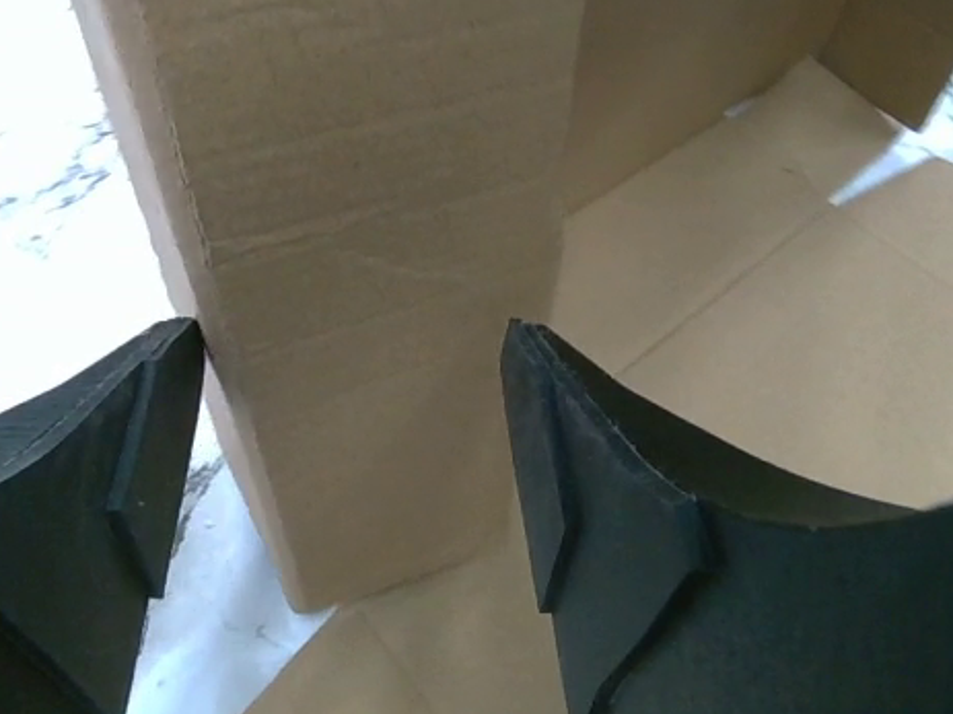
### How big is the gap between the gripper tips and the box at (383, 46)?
0.06 metres

